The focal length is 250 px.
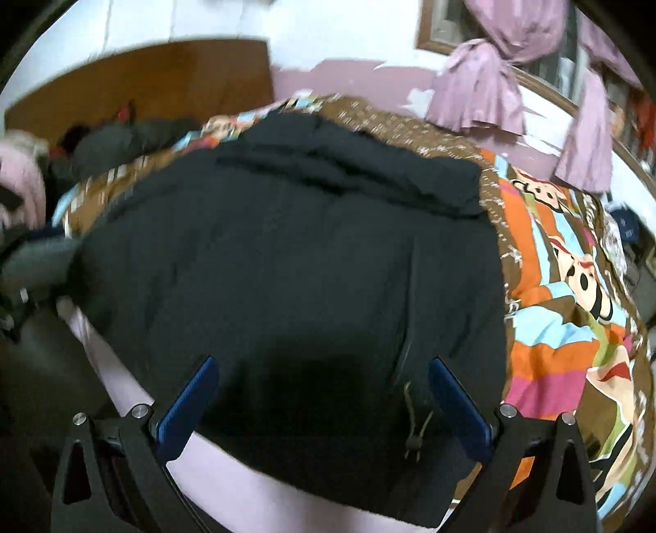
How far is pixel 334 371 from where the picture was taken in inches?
6.21

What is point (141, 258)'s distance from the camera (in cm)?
18.7

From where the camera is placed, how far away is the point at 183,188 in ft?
0.810

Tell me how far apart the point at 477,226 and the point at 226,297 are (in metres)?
0.300

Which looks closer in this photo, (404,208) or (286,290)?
(286,290)

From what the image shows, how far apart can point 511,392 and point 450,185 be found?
0.302 meters

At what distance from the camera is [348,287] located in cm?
19.7

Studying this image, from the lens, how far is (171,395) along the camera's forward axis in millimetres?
73

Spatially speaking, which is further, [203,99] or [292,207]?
[203,99]

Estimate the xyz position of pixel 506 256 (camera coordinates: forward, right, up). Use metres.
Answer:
(0.279, 0.252, 0.041)

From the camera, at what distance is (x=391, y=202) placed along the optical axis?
1.017 ft

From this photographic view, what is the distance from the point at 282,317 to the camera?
176 mm

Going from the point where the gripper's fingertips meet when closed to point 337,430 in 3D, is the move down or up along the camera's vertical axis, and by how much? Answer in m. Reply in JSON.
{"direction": "down", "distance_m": 0.052}

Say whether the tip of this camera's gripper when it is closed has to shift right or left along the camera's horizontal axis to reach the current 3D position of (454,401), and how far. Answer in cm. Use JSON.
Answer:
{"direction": "right", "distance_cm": 5.0}

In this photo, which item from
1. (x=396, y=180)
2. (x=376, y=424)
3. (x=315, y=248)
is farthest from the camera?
(x=396, y=180)

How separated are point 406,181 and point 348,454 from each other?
316mm

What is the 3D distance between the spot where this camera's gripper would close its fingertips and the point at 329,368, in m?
0.034

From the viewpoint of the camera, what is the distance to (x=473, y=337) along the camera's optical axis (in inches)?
7.12

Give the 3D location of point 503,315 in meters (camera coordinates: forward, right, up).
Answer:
(0.192, 0.169, -0.027)

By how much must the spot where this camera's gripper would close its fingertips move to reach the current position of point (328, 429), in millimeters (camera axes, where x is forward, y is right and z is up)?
(7, 2, -51)

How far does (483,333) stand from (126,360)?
1.005ft

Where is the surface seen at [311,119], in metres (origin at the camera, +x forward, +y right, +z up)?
(0.499, -0.028, 0.391)

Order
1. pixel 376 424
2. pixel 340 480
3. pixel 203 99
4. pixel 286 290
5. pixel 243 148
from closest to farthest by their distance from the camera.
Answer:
pixel 340 480, pixel 376 424, pixel 286 290, pixel 243 148, pixel 203 99

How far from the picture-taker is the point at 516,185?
72.6 cm

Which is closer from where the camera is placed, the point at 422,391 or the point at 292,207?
the point at 422,391

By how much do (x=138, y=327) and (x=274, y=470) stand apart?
0.154m

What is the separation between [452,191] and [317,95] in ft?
4.335
